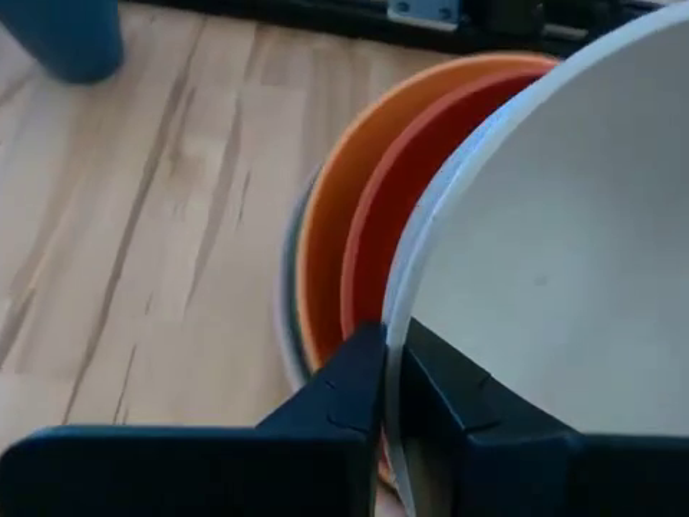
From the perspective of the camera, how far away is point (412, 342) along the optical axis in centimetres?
8.9

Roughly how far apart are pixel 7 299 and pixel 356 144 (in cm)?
20.8

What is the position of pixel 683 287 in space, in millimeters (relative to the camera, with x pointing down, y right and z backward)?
(9, 99, -135)

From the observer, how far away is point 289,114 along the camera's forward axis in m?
0.326

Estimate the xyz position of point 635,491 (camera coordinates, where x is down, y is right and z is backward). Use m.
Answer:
(0.018, 0.022, -0.035)

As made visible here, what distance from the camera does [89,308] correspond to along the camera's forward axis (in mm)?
251

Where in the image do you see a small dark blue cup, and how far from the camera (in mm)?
(65, 30), 279 mm

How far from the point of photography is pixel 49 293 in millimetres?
251

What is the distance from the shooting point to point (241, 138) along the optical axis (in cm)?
31.2

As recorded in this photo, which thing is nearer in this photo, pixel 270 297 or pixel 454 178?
pixel 454 178

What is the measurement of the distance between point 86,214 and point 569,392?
0.877ft

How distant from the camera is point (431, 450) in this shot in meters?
0.073

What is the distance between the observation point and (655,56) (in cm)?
10.1

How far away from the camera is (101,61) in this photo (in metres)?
0.308

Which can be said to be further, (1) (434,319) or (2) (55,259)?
(2) (55,259)

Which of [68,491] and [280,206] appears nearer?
[68,491]

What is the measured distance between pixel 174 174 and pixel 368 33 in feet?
0.611

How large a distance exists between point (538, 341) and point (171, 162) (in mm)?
249
